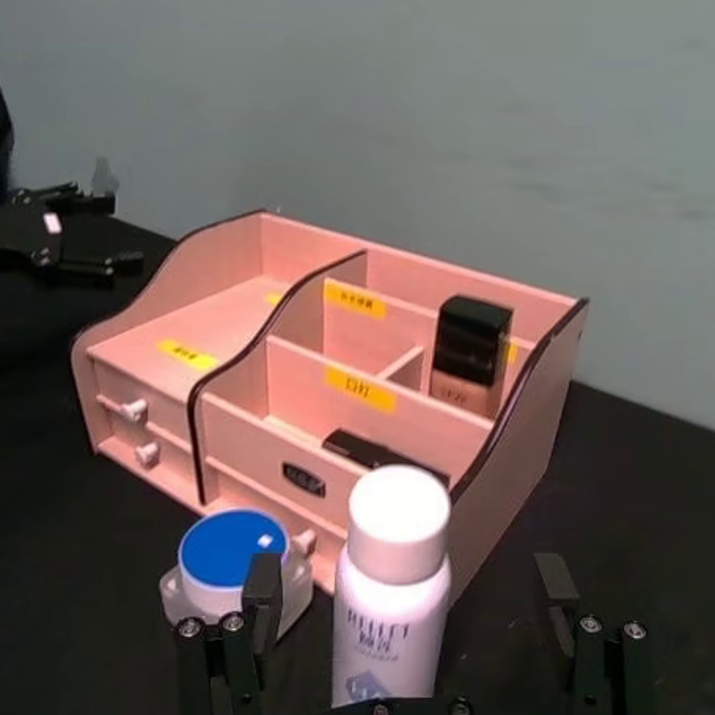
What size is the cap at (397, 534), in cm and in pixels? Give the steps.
True size ~ 4.0 cm
Opposite edges: (395, 584), (402, 466)
Size in pixels = sqrt((402 - 395)**2 + (584 - 466)**2) = 118 px
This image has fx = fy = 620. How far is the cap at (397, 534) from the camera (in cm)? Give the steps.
Distance = focal length * true size / size in pixels = 620 * 4.0 / 118 = 21.0 cm
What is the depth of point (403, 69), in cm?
55.9
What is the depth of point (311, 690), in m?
0.307
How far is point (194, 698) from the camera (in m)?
0.122
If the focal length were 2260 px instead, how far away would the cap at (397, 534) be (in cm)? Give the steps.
Distance = focal length * true size / size in pixels = 2260 * 4.0 / 118 = 76.6 cm
